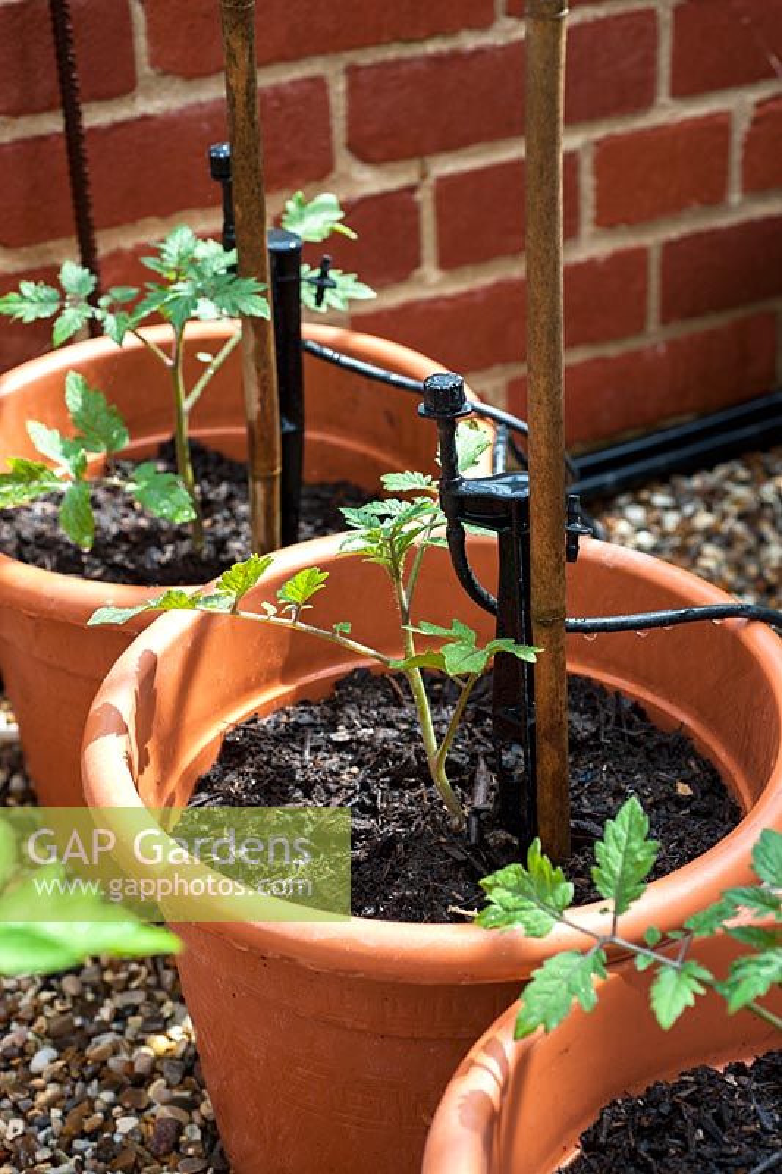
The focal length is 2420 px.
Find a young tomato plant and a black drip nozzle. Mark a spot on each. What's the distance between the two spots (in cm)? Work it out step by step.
Young tomato plant: pixel (402, 570), depth ~ 121.2 cm
Black drip nozzle: pixel (511, 598), depth ~ 115.0 cm
Offset in the image plane ~ 5.3 cm
Depth offset = 121.2 - 115.0 = 6.2 cm
Total distance = sqrt(offset in the image plane**2 + depth offset**2) = sqrt(5.3**2 + 6.2**2) = 8.2 cm
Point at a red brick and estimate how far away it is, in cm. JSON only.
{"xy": [663, 379], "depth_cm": 192.9}
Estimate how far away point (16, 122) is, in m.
1.53
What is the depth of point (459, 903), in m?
1.17
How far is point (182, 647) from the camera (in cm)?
124.8
